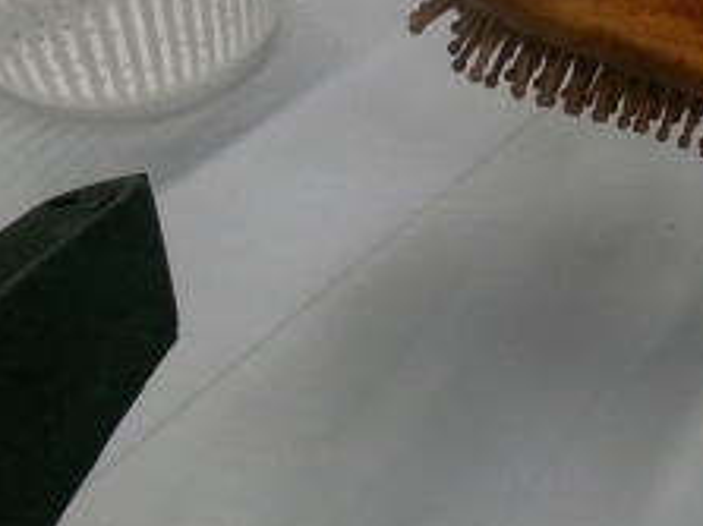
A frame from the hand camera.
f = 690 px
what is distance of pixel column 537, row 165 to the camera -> Maybe 27.8 centimetres.
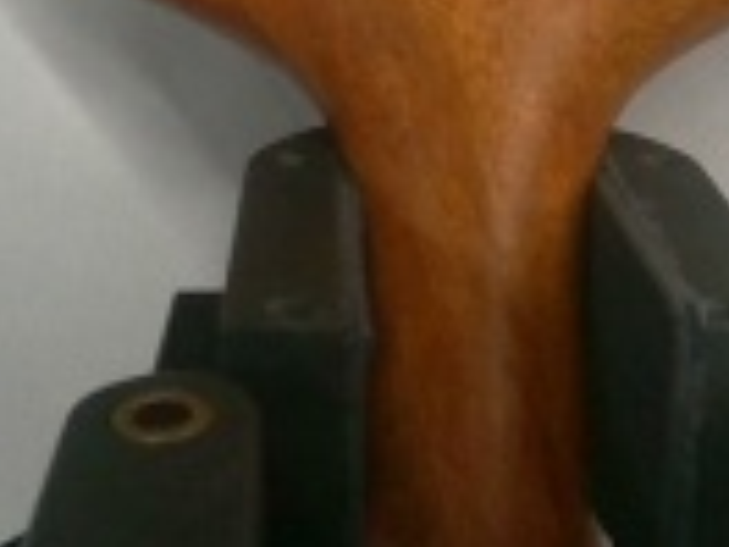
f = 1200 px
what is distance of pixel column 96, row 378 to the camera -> Maybe 12.6 centimetres.
